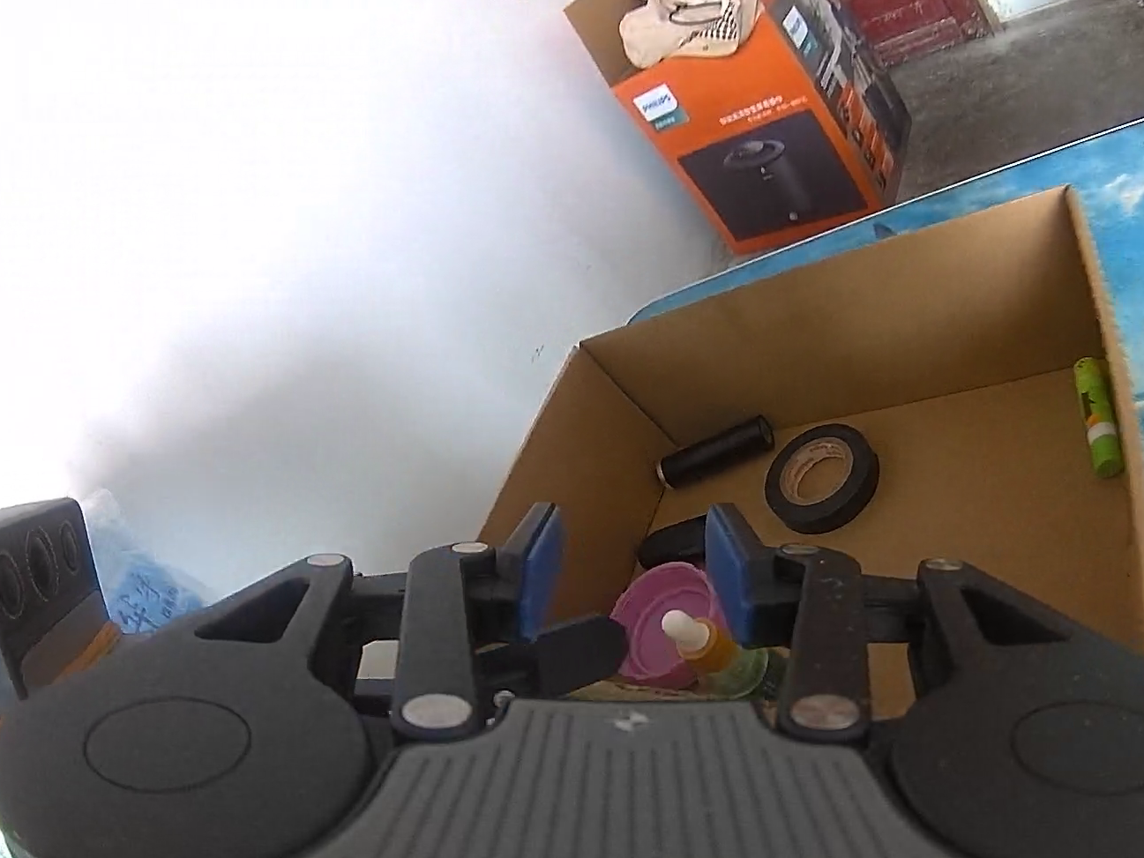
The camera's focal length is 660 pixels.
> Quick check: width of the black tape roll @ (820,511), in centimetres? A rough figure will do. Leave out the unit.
7
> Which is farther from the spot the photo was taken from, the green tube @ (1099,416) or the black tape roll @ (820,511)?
black tape roll
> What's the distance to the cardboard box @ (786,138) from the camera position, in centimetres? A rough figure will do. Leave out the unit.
129
